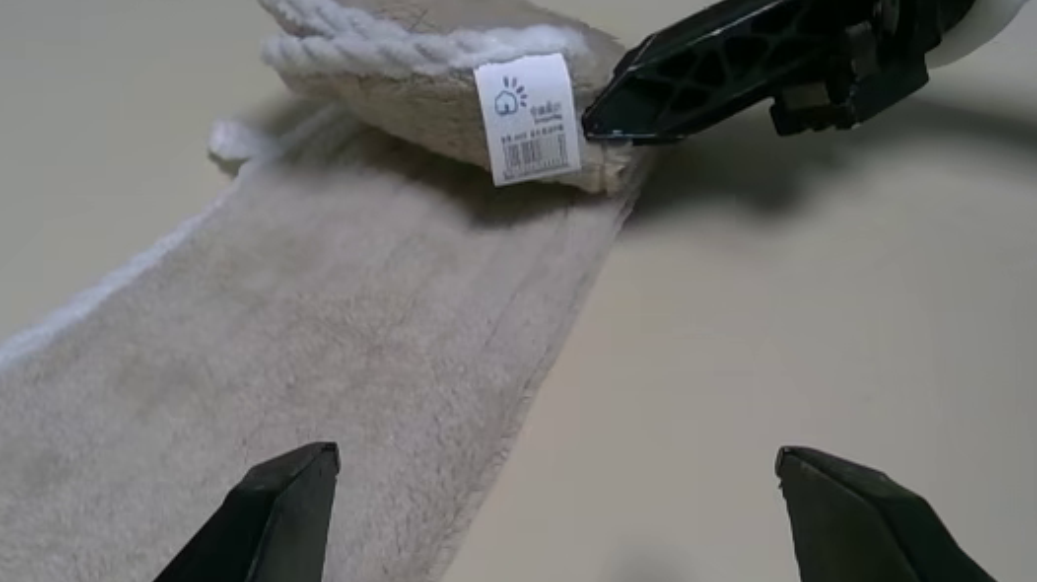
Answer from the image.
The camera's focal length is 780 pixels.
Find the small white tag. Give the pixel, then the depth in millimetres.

x=525, y=117, 234 mm

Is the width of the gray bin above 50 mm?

I don't see the gray bin anywhere in the frame.

